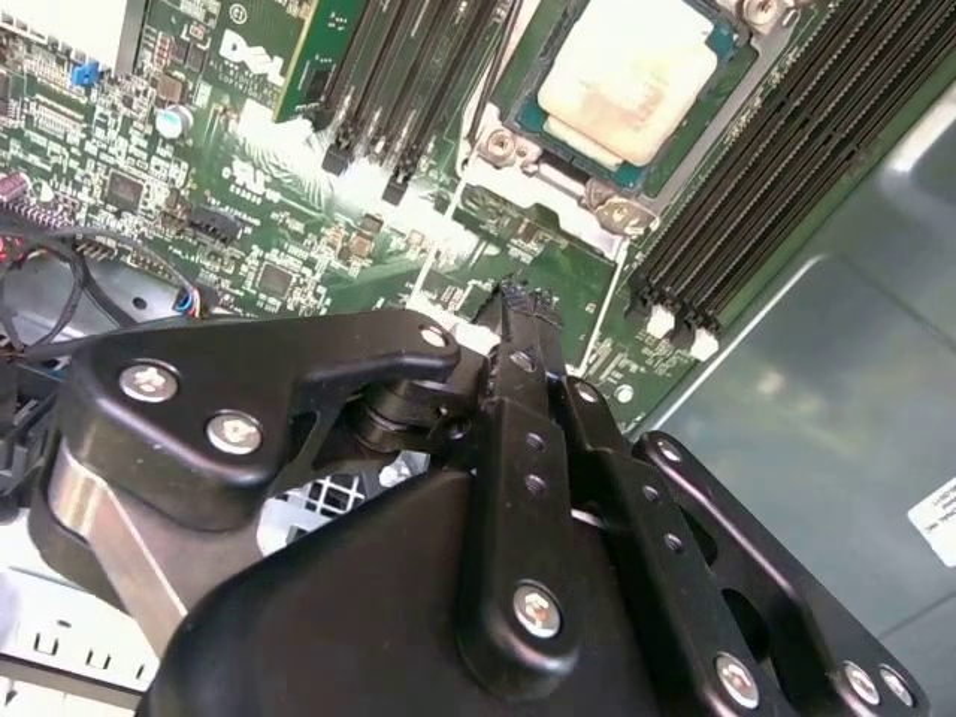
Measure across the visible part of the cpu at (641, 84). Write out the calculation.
True size ≈ 4.3 cm
Endpoints: (568, 35), (686, 114)
Size in the image = √((686 − 568)² + (114 − 35)²) = 142 px
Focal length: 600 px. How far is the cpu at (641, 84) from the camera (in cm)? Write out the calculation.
Distance from the camera = focal length × true size / size in the image = 600 × 4.3 / 142 = 18.2 cm
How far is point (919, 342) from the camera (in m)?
0.158
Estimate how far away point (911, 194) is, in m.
0.182
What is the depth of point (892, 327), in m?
0.168
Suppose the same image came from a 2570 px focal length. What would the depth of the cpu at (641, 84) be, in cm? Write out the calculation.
Distance from the camera = focal length × true size / size in the image = 2570 × 4.3 / 142 = 77.8 cm
